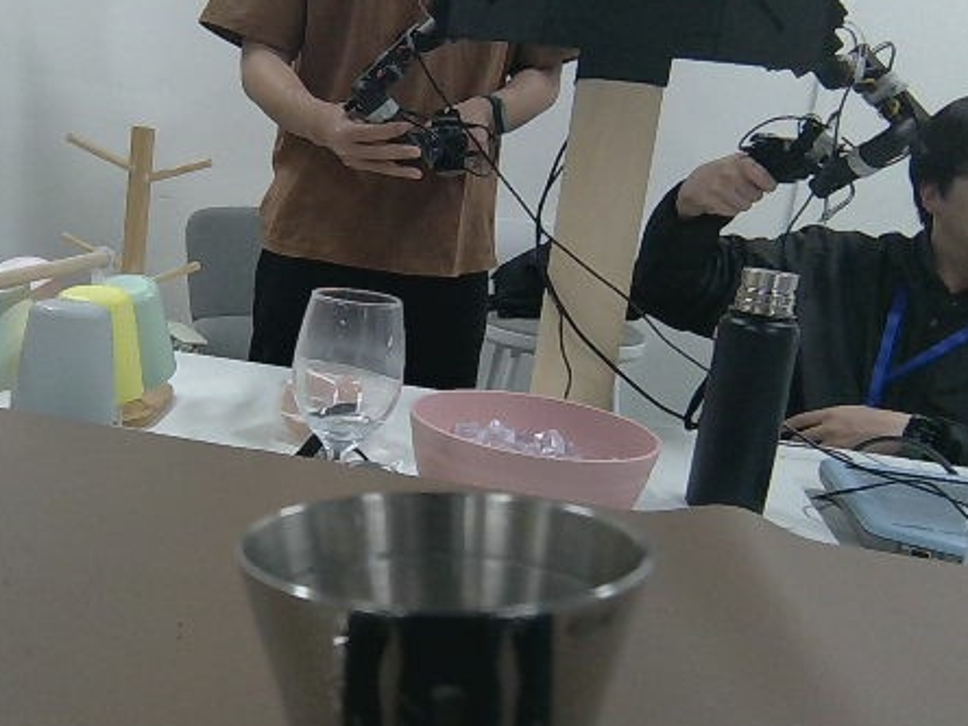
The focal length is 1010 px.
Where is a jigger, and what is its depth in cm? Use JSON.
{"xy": [441, 628], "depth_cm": 10.6}
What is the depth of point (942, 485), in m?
0.997
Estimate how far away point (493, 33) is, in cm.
114.1
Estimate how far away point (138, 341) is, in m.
0.817
